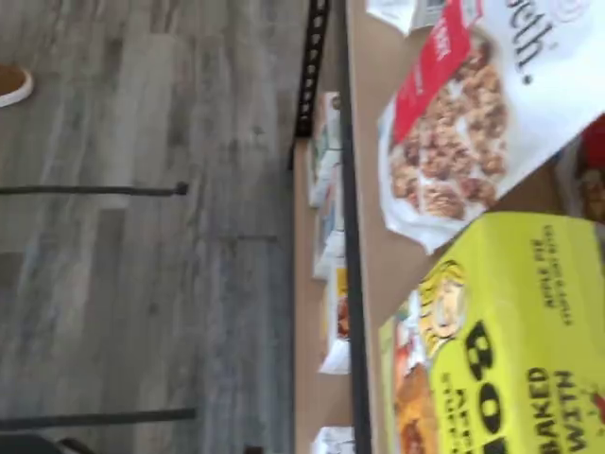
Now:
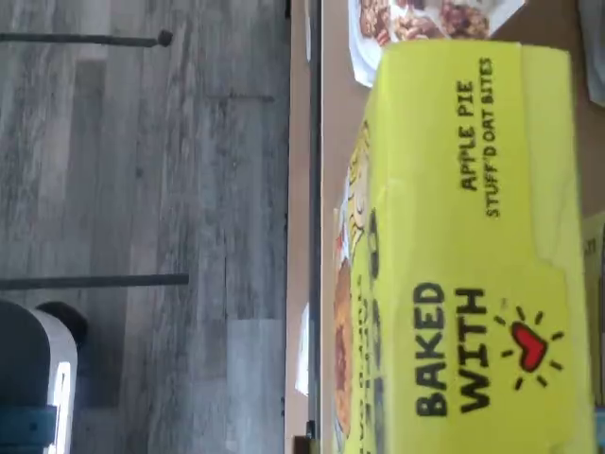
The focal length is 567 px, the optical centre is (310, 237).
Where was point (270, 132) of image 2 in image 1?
[276, 269]
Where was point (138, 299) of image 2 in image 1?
[146, 435]
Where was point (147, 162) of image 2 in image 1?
[161, 299]
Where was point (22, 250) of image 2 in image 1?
[35, 386]
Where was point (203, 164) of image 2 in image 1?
[213, 299]
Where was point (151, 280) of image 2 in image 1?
[158, 415]
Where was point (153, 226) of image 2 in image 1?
[164, 360]
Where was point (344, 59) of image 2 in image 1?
[378, 212]
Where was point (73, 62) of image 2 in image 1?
[96, 211]
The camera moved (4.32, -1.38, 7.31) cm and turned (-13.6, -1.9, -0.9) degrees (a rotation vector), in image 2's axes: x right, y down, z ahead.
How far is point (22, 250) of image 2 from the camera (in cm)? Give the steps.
Same point in image 1: (35, 386)
Lens distortion: small
Without the rotation = (35, 386) rotated by (13.6, 1.9, 0.9) degrees = (65, 243)
Shift in x = 65 - 22 = 43 px
Pixels from centre = 65 - 310 = -245 px
Depth = (focal length × move right - pixels from centre × move ahead) / shift = (567 × 4.32 - (-245) × 7.31) / 43 = (2449.44 - (-1790.95)) / 43 = 4240.39 / 43 = 98.6 cm
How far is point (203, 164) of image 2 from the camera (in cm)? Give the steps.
Same point in image 1: (213, 299)
Lens distortion: small
Without the rotation = (213, 299) rotated by (13.6, 1.9, 0.9) degrees = (232, 162)
Shift in x = 232 - 203 = 29 px
Pixels from centre = 232 - 310 = -78 px
Depth = (focal length × move right - pixels from centre × move ahead) / shift = (567 × 4.32 - (-78) × 7.31) / 29 = (2449.44 - (-570.18)) / 29 = 3019.62 / 29 = 104.1 cm
